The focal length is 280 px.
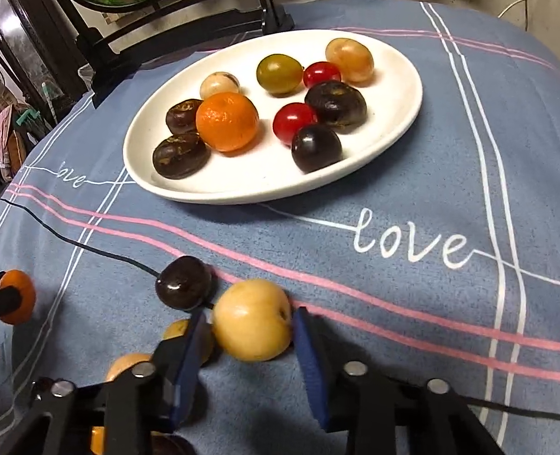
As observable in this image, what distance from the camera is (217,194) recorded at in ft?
0.49

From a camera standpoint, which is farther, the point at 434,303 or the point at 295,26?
the point at 295,26

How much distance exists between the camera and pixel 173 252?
0.18 meters

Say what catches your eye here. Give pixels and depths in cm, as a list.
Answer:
- pale fruit (253, 320): 11.2 cm

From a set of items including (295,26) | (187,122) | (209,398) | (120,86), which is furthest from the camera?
(120,86)

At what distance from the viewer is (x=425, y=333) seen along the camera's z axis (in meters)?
0.11

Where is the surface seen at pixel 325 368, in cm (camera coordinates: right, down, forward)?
(1.5, 4.3, 7.9)

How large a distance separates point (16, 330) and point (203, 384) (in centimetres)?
22.2

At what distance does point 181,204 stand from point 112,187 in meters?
0.10

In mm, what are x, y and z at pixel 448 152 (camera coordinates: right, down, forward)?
(113, -51, 161)

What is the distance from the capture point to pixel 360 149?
0.18m

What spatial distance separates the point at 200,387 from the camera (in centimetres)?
12.6

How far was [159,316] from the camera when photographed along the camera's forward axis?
15.6cm

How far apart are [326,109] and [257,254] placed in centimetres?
10.9

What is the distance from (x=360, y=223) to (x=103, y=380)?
0.618 ft

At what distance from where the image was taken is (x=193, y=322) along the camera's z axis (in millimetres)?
105

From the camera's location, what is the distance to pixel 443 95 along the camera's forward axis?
0.620 feet

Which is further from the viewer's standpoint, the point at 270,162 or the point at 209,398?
the point at 270,162
